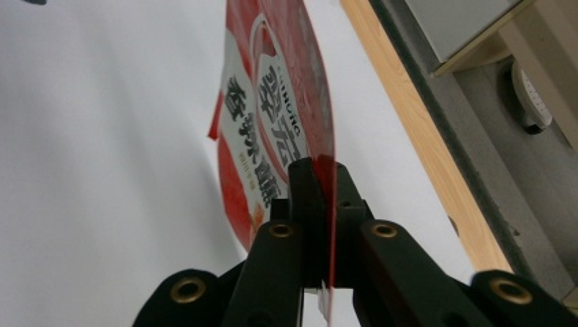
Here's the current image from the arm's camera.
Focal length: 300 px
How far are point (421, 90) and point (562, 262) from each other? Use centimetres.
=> Roughly 98.3 cm in a straight line.
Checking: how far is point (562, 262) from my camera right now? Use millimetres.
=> That's 1309 mm.
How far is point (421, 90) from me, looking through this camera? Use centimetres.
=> The camera is 139.7 cm from point (421, 90).
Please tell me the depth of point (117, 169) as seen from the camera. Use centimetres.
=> About 28.7 cm from the camera.
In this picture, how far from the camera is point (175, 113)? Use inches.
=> It's roughly 12.8 in from the lens.
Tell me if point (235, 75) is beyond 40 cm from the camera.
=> no
